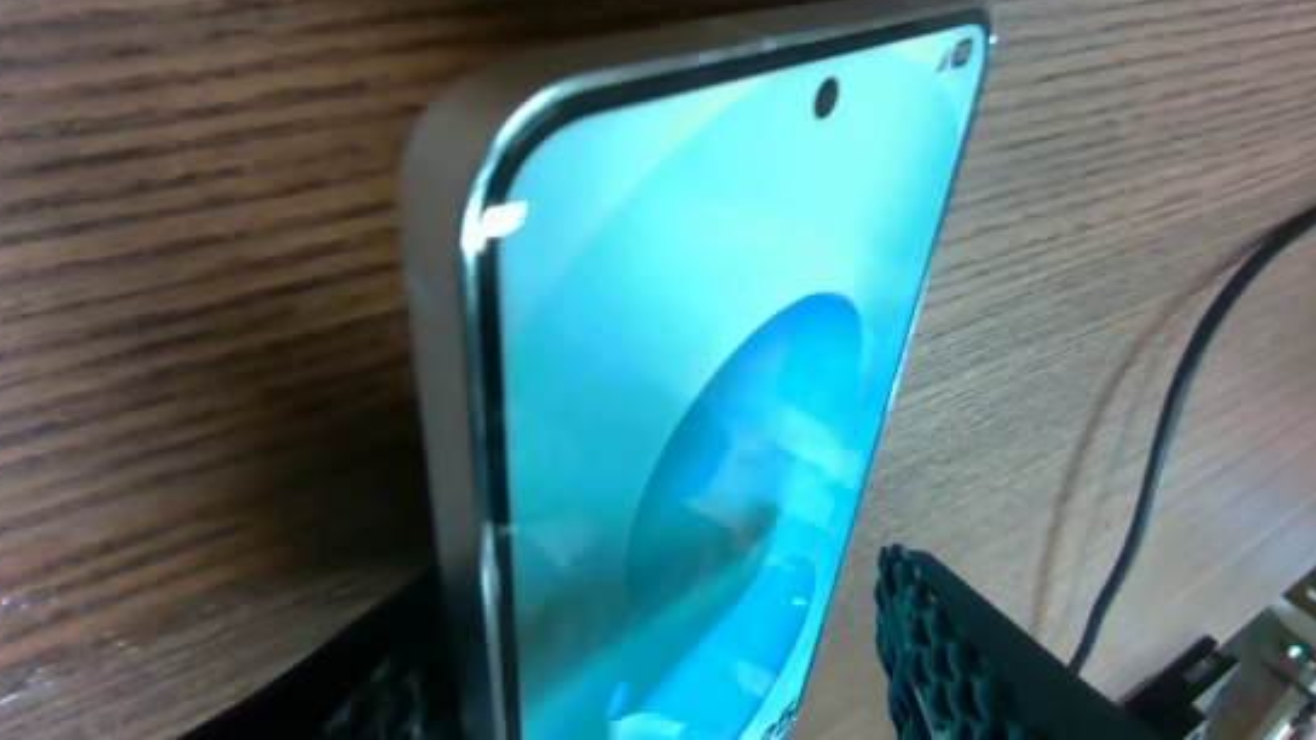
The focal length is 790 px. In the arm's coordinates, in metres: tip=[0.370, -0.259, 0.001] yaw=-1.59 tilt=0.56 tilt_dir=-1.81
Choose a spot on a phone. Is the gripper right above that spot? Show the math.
Phone: pixel (680, 180)
Where the gripper would land: (693, 583)
Gap right in the picture ≈ -0.003 m
Gap up in the picture ≈ 0.054 m
Picture right, in the arm's axes = (cos(yaw), sin(yaw)) = (cos(-1.59), sin(-1.59)) = (-0.019, -1.000)
Picture up, in the arm's axes = (-sin(yaw), cos(yaw)) = (1.000, -0.019)
Move = gap right × picture right + gap up × picture up = -0.003 × (-0.019, -1.000) + 0.054 × (1.000, -0.019) = (0.054, 0.002) m
New position = tip + move = (0.370, -0.259) + (0.054, 0.002) = (0.424, -0.257) m
Distance to move = √(0.054² + 0.002²) = 0.054 m
Lined up (within 0.02 m)? 0.054 ≥ 0.02, so no
